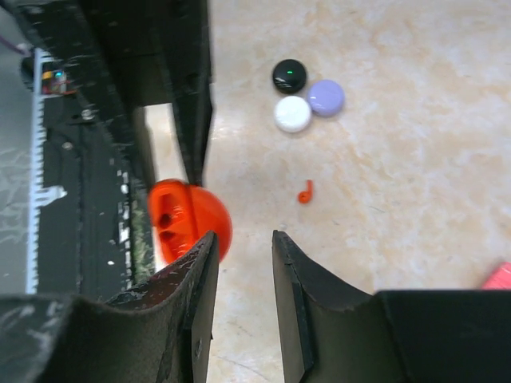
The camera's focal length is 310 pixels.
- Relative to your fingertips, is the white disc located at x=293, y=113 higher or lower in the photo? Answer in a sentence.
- The white disc located at x=293, y=113 is higher in the photo.
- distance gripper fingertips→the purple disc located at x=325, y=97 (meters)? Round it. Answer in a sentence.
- The purple disc located at x=325, y=97 is located 0.31 meters from the end effector's fingertips.
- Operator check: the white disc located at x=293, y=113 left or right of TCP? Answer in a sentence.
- To reach the white disc located at x=293, y=113, the hand has to go right.
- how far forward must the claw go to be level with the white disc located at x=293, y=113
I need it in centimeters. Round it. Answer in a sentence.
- The approach depth from the fingertips to the white disc located at x=293, y=113 is about 26 centimeters.
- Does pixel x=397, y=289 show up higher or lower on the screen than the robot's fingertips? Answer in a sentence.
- In the picture, pixel x=397, y=289 appears lower than the robot's fingertips.
